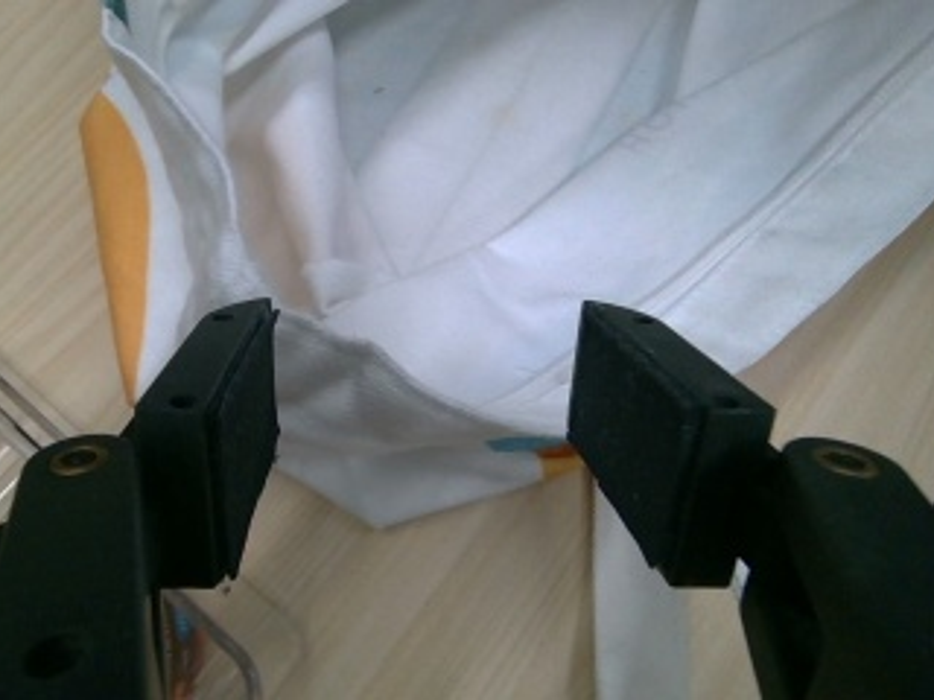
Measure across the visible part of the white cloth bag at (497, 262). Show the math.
Actual size ~ 20.9 cm
Opposite edges: (106, 262), (862, 262)
Apparent size = 862 - 106 = 756 px
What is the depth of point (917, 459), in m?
0.20
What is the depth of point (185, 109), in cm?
11.7
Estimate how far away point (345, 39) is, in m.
0.25
